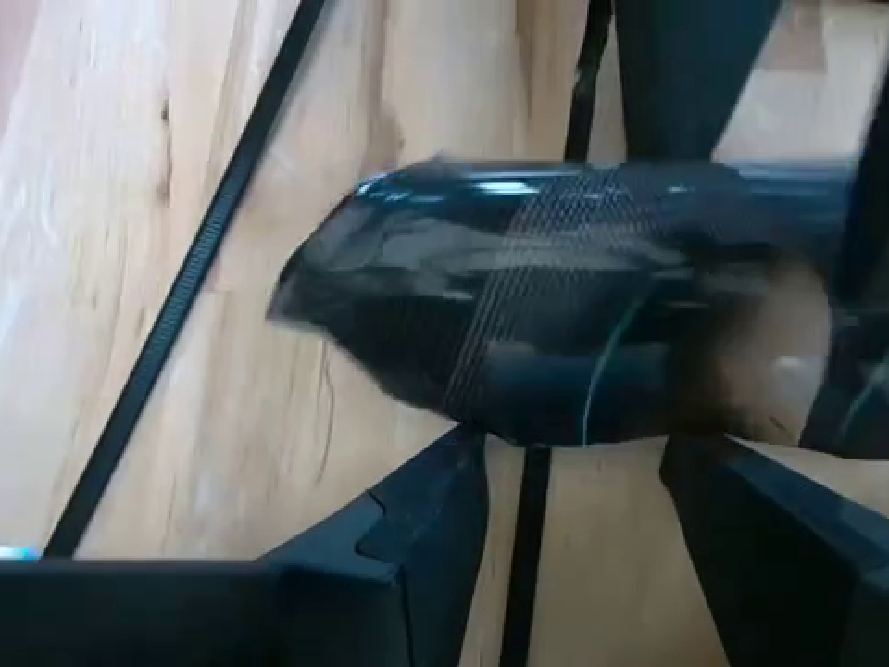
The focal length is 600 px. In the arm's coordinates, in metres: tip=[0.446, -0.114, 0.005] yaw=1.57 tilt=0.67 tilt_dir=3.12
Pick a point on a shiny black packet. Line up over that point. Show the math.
Shiny black packet: pixel (613, 315)
Where the gripper would land: (562, 444)
Error right in the image ≈ 0.008 m
Error up in the image ≈ 0.019 m
Image right, in the arm's axes = (cos(yaw), sin(yaw)) = (cos(1.57), sin(1.57)) = (0.001, 1.000)
Image up, in the arm's axes = (-sin(yaw), cos(yaw)) = (-1.000, 0.001)
Move = error right × image right + error up × image up = 0.008 × (0.001, 1.000) + 0.019 × (-1.000, 0.001) = (-0.019, 0.008) m
New position = tip + move = (0.446, -0.114) + (-0.019, 0.008) = (0.427, -0.106) m
Length of the move = √((-0.019)² + 0.008²) = 0.021 m
Already lined up (within 0.02 m)? 0.021 ≥ 0.02, so no
